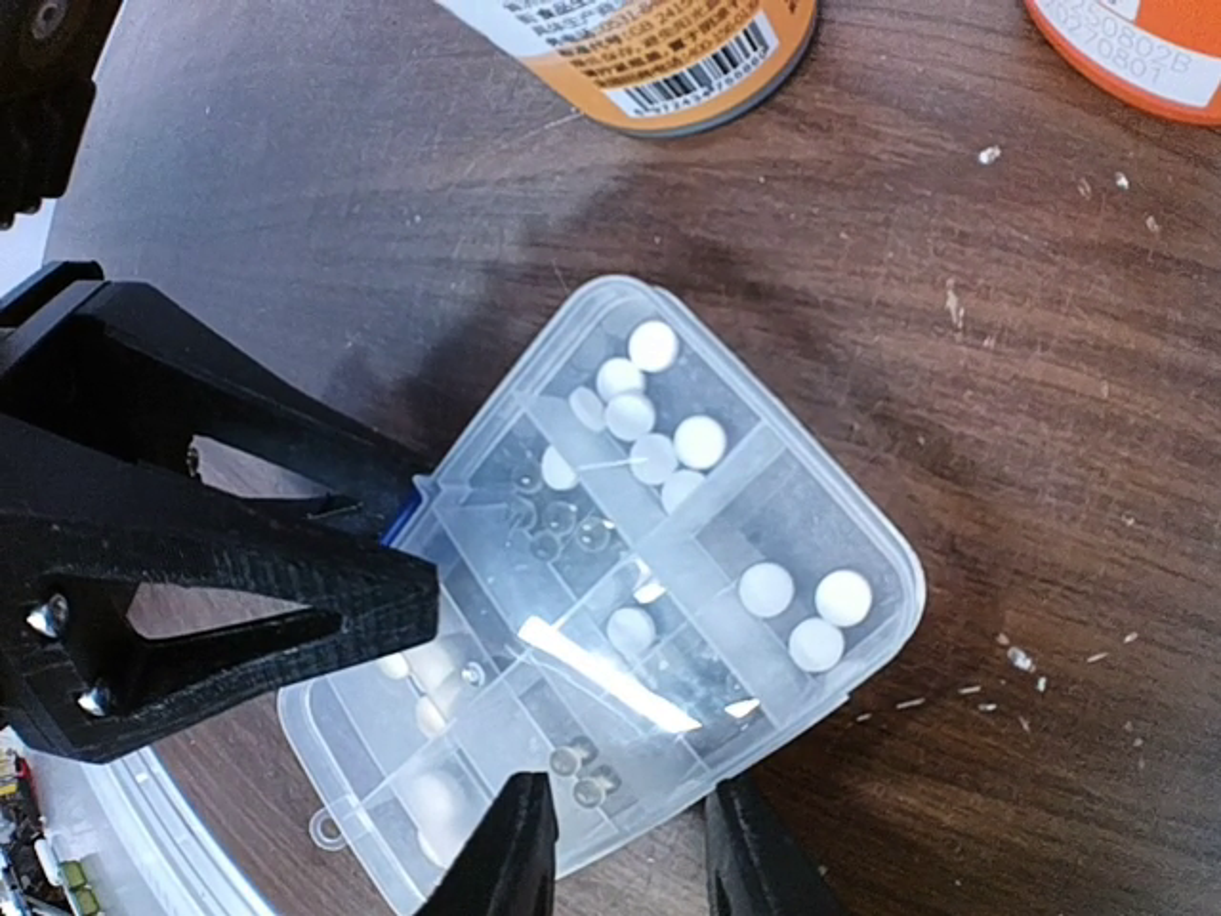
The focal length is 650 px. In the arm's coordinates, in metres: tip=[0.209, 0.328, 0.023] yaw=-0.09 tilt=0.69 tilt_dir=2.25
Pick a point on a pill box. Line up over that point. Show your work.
Pill box: at (600, 659)
Spot straight below the gripper: (630, 800)
Gap right in the picture ≈ -0.008 m
Gap up in the picture ≈ 0.022 m
Picture right, in the arm's axes = (cos(yaw), sin(yaw)) = (cos(-0.09), sin(-0.09)) = (0.996, -0.090)
Picture up, in the arm's axes = (-sin(yaw), cos(yaw)) = (0.090, 0.996)
Move = gap right * picture right + gap up * picture up = -0.008 * (0.996, -0.090) + 0.022 * (0.090, 0.996) = (-0.006, 0.023) m
Goal = tip + move = (0.209, 0.328) + (-0.006, 0.023) = (0.203, 0.351) m
Length of the move = sqrt((-0.006)^2 + 0.023^2) = 0.024 m
Lined up before moving (within 0.02 m)? 0.024 >= 0.02, so no
